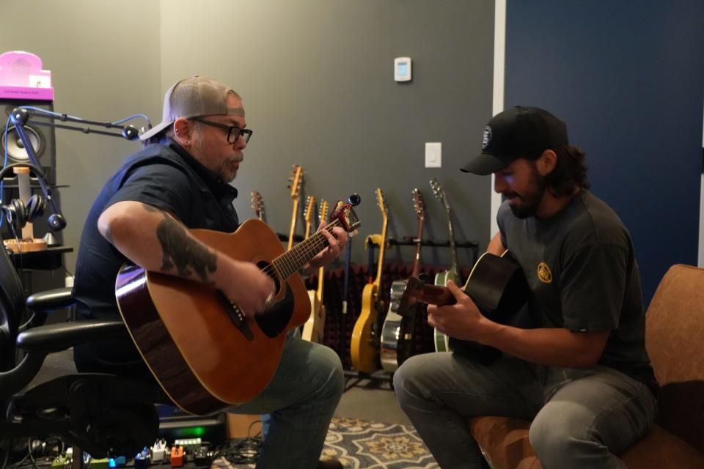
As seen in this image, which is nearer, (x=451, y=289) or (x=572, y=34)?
(x=451, y=289)

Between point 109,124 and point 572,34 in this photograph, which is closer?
point 109,124

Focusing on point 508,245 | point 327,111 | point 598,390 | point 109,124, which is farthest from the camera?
point 327,111

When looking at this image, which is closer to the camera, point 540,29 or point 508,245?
point 508,245

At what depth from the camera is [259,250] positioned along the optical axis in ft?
5.63

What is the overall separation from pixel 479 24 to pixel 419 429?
2.37 meters

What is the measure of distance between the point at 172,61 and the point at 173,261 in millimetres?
2938

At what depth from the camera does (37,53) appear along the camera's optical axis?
10.3ft

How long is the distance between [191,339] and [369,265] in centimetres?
221

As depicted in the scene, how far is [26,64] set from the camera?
285 cm

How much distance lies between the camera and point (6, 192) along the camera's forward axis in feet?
9.68

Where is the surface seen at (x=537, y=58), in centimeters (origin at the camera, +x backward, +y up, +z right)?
(-318, 96, 100)

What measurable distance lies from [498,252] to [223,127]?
0.97 m

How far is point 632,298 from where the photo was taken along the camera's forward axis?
5.20 ft

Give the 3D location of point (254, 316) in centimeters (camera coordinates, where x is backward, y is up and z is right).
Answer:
(-155, -22, -26)

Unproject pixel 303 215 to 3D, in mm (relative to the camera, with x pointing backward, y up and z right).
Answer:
(-3705, 118, -307)

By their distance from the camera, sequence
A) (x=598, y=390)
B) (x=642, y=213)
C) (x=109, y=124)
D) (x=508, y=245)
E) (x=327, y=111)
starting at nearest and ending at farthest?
(x=598, y=390)
(x=508, y=245)
(x=109, y=124)
(x=642, y=213)
(x=327, y=111)

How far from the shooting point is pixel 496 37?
3252 mm

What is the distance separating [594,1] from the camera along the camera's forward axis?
3062 mm

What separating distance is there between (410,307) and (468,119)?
1.90m

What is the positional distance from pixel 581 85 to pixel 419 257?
1261 millimetres

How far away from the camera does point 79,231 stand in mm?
3336

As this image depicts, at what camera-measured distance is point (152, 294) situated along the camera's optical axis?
129 centimetres
